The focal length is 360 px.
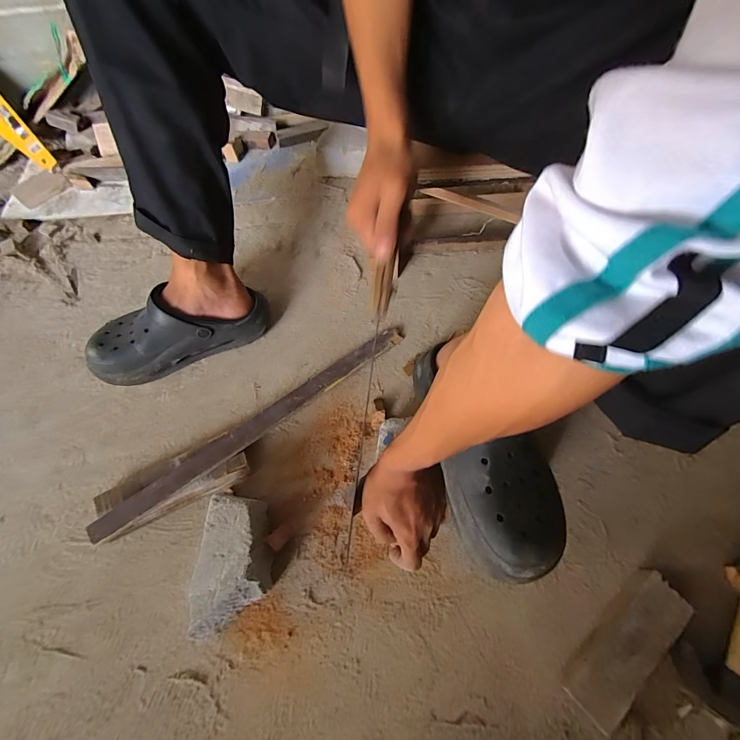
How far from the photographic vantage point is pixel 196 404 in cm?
56.6

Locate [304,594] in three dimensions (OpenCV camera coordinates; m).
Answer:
(-0.083, 0.287, 0.455)

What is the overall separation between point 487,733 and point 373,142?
637 mm

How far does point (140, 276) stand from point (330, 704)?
72.7 cm

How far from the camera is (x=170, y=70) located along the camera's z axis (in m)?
0.387

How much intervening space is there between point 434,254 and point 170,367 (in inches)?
19.57

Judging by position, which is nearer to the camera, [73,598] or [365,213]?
[365,213]

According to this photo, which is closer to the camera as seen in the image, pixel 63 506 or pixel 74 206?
pixel 63 506

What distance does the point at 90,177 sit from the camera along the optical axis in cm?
73.7

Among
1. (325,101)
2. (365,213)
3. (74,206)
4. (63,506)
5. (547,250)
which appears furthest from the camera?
(74,206)

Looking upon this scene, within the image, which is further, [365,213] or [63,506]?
[63,506]

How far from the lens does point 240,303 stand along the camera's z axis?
552mm

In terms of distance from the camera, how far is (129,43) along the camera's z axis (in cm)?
37.1

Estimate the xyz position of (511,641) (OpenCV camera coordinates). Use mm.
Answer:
(170, 327, 429)

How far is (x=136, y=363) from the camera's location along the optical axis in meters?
0.528

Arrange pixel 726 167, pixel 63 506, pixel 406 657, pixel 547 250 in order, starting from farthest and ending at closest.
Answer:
pixel 63 506, pixel 406 657, pixel 547 250, pixel 726 167

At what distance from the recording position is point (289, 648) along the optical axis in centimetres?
43.3

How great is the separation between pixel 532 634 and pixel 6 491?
2.432 ft

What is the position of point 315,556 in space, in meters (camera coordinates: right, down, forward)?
(-0.072, 0.248, 0.472)

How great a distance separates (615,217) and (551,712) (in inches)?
21.07

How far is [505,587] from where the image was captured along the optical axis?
44.8cm

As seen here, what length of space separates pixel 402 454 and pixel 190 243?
1.309 feet

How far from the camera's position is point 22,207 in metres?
0.725
